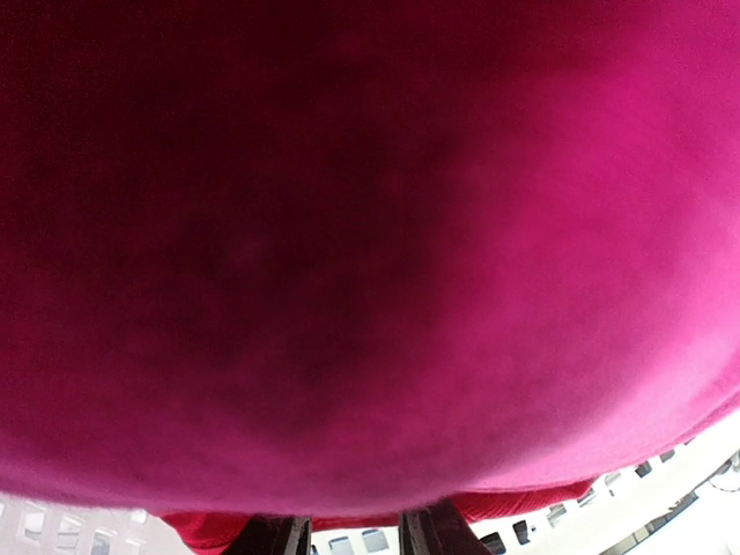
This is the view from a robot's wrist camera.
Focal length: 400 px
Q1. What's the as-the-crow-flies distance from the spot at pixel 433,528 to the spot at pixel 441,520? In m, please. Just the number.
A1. 0.003

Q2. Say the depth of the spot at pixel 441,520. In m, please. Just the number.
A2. 0.064

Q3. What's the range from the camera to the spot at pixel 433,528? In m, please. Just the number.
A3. 0.062

